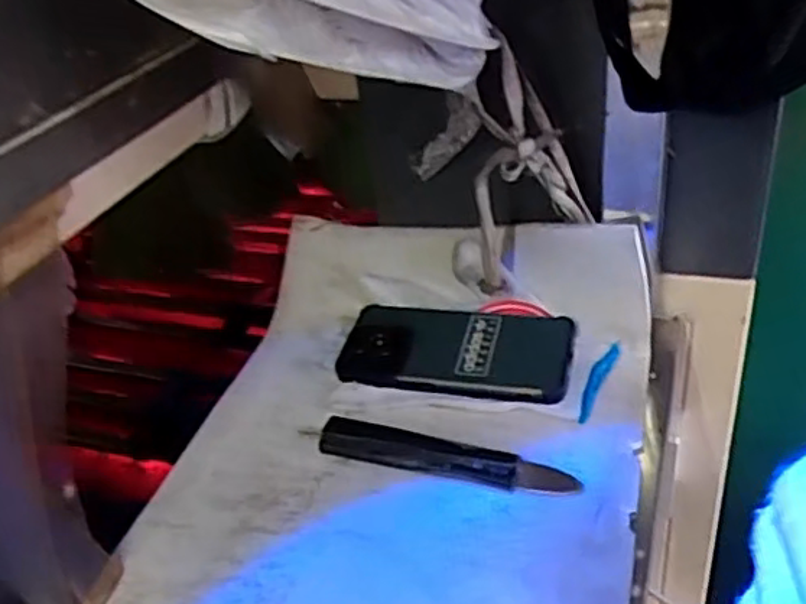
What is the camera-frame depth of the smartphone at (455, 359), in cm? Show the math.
Opposite edges: (342, 347), (571, 361)
True span across the line of sight ≈ 16.7 cm
Span in the image = √((571 − 342)² + (361 − 347)²) = 229 px
Focal length ≈ 820 px
Distance from the camera = focal length × true span ÷ span in the image = 820 × 16.7 ÷ 229 = 59.8 cm
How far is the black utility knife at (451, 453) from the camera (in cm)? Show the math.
Opposite edges: (321, 433), (582, 484)
True span across the line of sight ≈ 16.9 cm
Span in the image = √((582 − 321)² + (484 − 433)²) = 266 px
Distance from the camera = focal length × true span ÷ span in the image = 820 × 16.9 ÷ 266 = 52.1 cm
